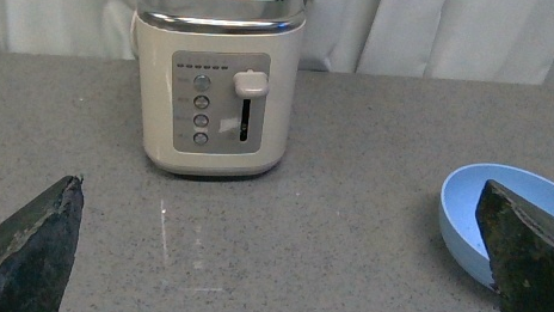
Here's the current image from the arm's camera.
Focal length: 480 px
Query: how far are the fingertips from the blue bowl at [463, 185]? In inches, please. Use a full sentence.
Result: The gap between the jaw tips and the blue bowl at [463, 185] is about 16.2 in.
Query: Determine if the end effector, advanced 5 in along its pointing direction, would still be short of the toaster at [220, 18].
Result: yes
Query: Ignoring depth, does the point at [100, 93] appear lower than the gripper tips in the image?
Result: No.
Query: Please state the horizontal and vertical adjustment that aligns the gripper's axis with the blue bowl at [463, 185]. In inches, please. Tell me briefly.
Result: Go 8.3 in to the right and 8.8 in down.
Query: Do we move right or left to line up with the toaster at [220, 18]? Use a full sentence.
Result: To grasp the toaster at [220, 18], the jaws have to slide left.
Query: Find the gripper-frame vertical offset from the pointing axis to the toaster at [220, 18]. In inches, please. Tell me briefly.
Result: Move the gripper 2.7 in down.
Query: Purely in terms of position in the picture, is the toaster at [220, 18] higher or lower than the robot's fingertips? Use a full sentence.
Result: The toaster at [220, 18] is higher in the picture.
